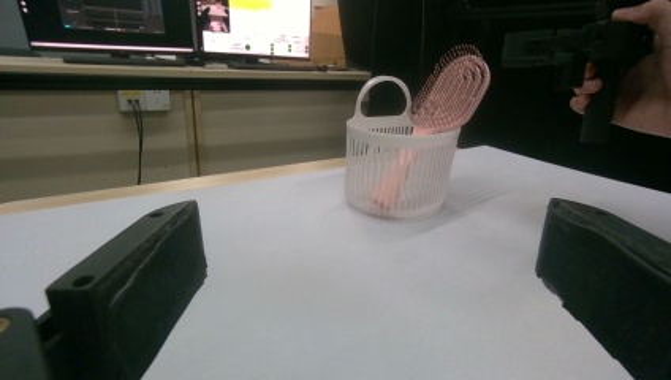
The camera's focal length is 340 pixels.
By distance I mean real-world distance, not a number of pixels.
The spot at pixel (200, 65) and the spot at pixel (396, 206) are 1.46 metres apart.
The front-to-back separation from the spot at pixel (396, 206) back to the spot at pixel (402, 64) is 1.13 metres.
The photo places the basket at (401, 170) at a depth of 0.35 metres.
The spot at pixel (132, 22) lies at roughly 1.47 metres from the camera.
